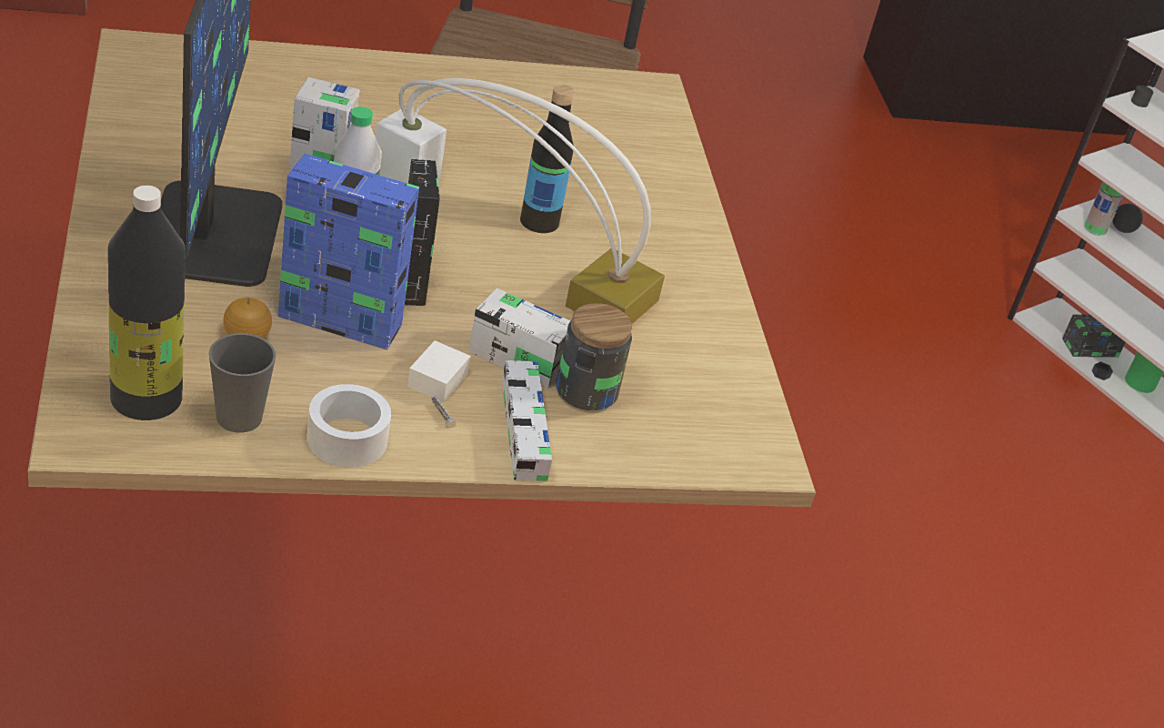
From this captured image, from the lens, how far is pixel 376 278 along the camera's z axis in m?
2.205

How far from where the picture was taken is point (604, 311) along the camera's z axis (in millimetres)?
2215

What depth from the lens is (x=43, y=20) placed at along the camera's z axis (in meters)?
4.365

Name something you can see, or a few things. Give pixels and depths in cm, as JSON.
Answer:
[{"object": "monitor", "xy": [226, 211], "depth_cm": 243.4}, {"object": "jar", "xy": [594, 357], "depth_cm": 218.2}]

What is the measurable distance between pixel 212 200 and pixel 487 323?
0.449 m

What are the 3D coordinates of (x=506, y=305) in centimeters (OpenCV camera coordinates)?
(-10.0, -7.8, 226.8)

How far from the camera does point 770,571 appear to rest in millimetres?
3280

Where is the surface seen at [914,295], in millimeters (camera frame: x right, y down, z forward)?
(798, -165, 4071)

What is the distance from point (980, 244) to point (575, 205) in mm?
1966

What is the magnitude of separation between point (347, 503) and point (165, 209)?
0.962 meters

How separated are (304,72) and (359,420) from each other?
2.765 ft

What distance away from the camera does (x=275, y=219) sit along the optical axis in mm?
2438

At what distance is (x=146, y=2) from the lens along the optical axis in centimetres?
452.0

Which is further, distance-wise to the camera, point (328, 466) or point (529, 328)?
point (529, 328)

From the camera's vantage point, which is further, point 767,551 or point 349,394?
point 767,551

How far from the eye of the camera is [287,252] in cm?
221.8

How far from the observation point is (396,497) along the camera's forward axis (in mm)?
3265

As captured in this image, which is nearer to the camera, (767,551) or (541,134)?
(541,134)
